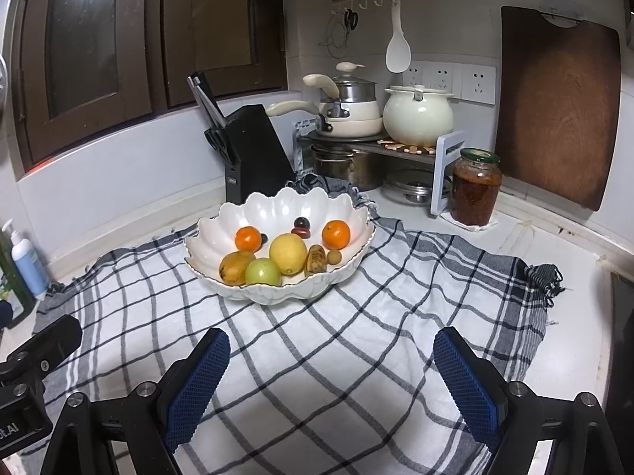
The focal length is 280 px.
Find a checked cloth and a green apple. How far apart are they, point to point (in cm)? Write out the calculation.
Checked cloth: at (333, 423), depth ≈ 22.9 cm
Green apple: at (262, 269), depth ≈ 35.5 cm
Gap in the image plane ≈ 16.4 cm
Depth gap = 35.5 − 22.9 = 12.6 cm
Straight-line distance = √(gap in the image plane² + depth gap²) = √(16.4² + 12.6²) = 20.7 cm
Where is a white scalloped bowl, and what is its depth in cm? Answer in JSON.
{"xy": [270, 214], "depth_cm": 52.0}
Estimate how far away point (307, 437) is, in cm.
21.7
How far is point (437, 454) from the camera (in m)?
0.191
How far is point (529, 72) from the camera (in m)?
0.376
